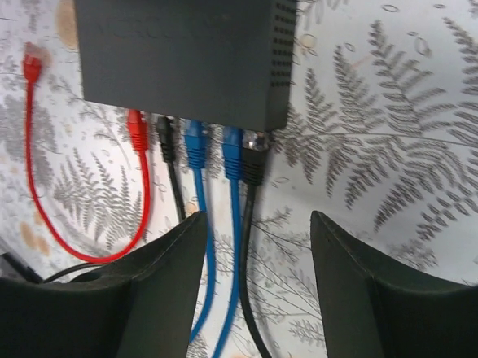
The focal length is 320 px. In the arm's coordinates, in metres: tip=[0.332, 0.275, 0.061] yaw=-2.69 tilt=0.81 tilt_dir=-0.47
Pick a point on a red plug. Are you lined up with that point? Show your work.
Red plug: at (33, 64)
Spot straight below the gripper: (300, 194)
Offset right in the image ≈ -0.275 m
Offset up in the image ≈ 0.083 m
Image right, in the arm's axes = (cos(yaw), sin(yaw)) = (cos(-2.69), sin(-2.69)) = (-0.900, -0.436)
Image up, in the arm's axes = (-sin(yaw), cos(yaw)) = (0.436, -0.900)
Move = offset right * image right + offset up * image up = -0.275 * (-0.900, -0.436) + 0.083 * (0.436, -0.900) = (0.284, 0.045) m
Goal = tip + move = (0.332, 0.275) + (0.284, 0.045) = (0.616, 0.320) m
Length of the move = sqrt(0.284^2 + 0.045^2) = 0.288 m
Lined up (within 0.02 m)? 0.288 >= 0.02, so no
